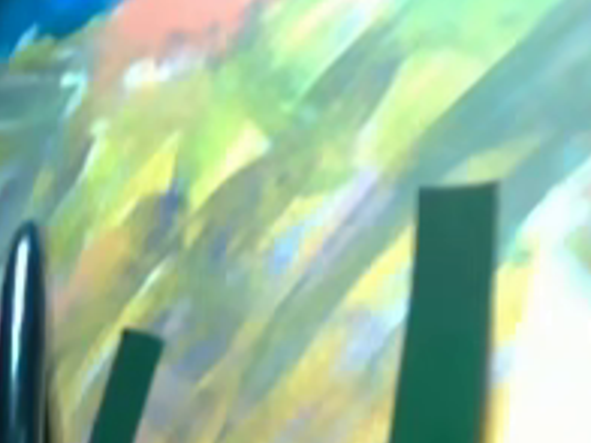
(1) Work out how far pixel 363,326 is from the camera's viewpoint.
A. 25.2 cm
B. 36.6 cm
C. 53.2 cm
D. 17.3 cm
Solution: C.
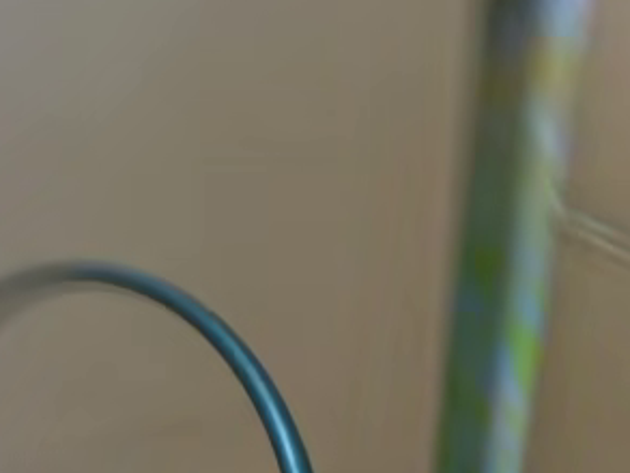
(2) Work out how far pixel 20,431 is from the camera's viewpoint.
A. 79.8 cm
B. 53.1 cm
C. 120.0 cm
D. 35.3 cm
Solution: D.
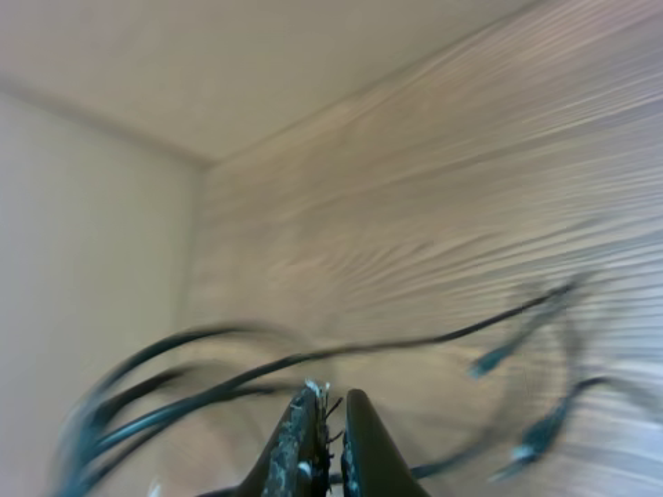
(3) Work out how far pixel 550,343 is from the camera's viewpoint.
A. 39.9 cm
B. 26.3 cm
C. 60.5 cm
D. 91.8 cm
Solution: A.
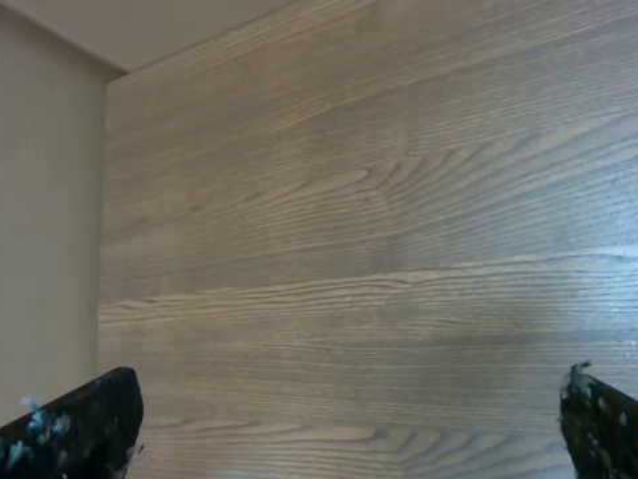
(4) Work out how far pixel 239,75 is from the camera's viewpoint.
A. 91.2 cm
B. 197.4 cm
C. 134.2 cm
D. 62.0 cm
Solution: D.
